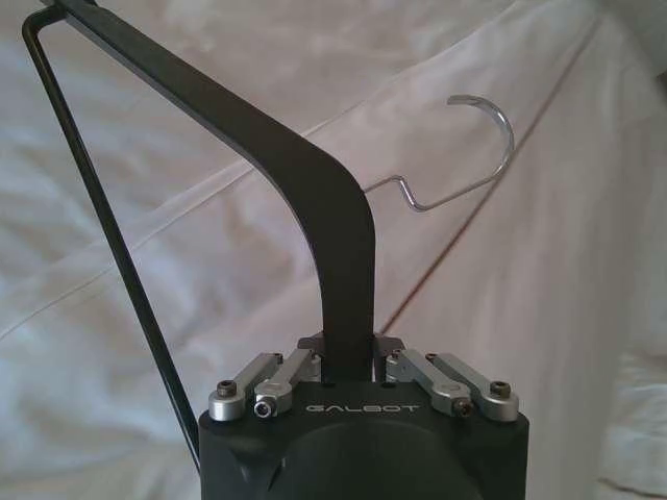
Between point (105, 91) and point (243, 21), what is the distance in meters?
0.18

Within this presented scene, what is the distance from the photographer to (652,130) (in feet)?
2.86

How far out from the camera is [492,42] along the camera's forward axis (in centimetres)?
64.6

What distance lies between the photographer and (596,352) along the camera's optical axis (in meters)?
0.46

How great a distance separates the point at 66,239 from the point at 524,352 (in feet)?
1.32

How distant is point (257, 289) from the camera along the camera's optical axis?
31.4 cm

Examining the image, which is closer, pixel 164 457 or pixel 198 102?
pixel 198 102

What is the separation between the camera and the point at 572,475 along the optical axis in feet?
1.26

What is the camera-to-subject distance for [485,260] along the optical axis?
1.354 feet

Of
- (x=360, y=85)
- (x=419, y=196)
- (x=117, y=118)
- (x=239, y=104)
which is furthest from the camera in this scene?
(x=360, y=85)

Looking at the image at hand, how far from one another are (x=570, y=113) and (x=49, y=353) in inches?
29.66

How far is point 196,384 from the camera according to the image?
0.27 metres

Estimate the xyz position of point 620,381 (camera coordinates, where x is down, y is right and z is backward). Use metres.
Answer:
(0.211, 0.474, -0.654)

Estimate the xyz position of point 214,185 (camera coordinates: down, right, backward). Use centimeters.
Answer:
(-5.6, -9.5, -34.2)

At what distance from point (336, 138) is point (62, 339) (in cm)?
29.5

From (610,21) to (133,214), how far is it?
1.14 meters

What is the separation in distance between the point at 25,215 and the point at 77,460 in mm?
169

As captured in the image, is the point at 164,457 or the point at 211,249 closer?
the point at 164,457

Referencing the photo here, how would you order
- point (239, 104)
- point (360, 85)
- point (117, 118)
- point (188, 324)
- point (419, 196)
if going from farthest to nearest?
1. point (360, 85)
2. point (419, 196)
3. point (117, 118)
4. point (188, 324)
5. point (239, 104)

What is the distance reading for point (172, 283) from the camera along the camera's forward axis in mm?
293

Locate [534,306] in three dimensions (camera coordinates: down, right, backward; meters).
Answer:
(0.056, 0.213, -0.418)

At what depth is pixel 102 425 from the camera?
24.8cm

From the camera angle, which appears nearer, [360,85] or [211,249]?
[211,249]
